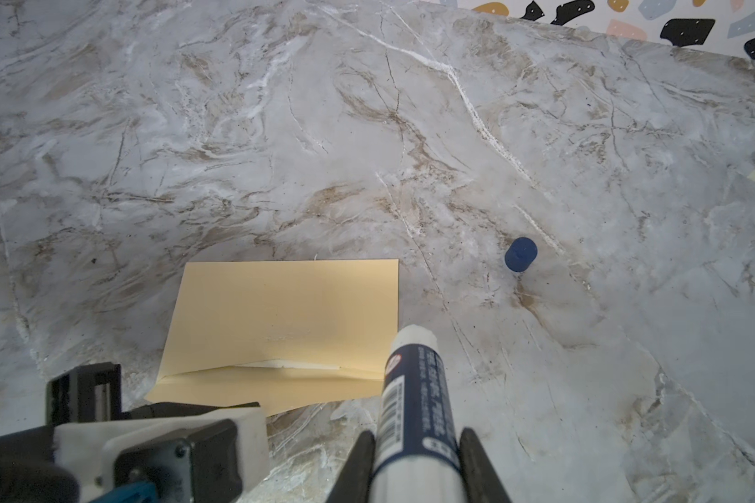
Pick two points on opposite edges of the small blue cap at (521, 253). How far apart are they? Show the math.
Physical span ≈ 3.2 cm
Opposite edges: (510, 268), (531, 240)
Apparent span = sqrt((531 - 510)^2 + (268 - 240)^2) = 35 px
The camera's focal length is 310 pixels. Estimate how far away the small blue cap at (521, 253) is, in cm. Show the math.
Distance = focal length * physical span / apparent span = 310 * 3.2 / 35 = 28.3 cm
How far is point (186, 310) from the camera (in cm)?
30.1
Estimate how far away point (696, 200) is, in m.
0.331
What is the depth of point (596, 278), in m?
0.305
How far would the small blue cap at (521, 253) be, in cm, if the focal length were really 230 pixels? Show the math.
Distance = focal length * physical span / apparent span = 230 * 3.2 / 35 = 21.0 cm
